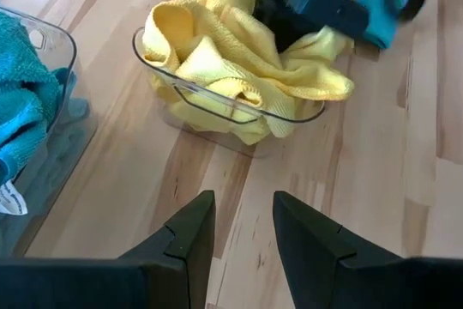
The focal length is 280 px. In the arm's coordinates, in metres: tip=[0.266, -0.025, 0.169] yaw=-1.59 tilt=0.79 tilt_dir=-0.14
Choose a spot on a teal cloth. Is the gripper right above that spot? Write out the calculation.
Teal cloth: pixel (2, 85)
Spot straight below the gripper: (212, 253)
Offset right in the picture ≈ -0.156 m
Offset up in the picture ≈ 0.097 m
Picture right, in the arm's axes = (cos(yaw), sin(yaw)) = (cos(-1.59), sin(-1.59)) = (-0.019, -1.000)
Picture up, in the arm's axes = (-sin(yaw), cos(yaw)) = (1.000, -0.019)
Move = offset right · picture right + offset up · picture up = -0.156 · (-0.019, -1.000) + 0.097 · (1.000, -0.019) = (0.100, 0.154) m
New position = tip + move = (0.266, -0.025) + (0.100, 0.154) = (0.366, 0.129) m
Distance to move = √(0.100² + 0.154²) = 0.184 m
Lined up (within 0.02 m)? 0.184 ≥ 0.02, so no
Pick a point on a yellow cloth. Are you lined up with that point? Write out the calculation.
Yellow cloth: pixel (231, 64)
Spot straight below the gripper: (212, 253)
Offset right in the picture ≈ 0.002 m
Offset up in the picture ≈ 0.114 m
Picture right, in the arm's axes = (cos(yaw), sin(yaw)) = (cos(-1.59), sin(-1.59)) = (-0.019, -1.000)
Picture up, in the arm's axes = (-sin(yaw), cos(yaw)) = (1.000, -0.019)
Move = offset right · picture right + offset up · picture up = 0.002 · (-0.019, -1.000) + 0.114 · (1.000, -0.019) = (0.114, -0.004) m
New position = tip + move = (0.266, -0.025) + (0.114, -0.004) = (0.380, -0.029) m
Distance to move = √(0.114² + (-0.004)²) = 0.114 m
Lined up (within 0.02 m)? 0.114 ≥ 0.02, so no
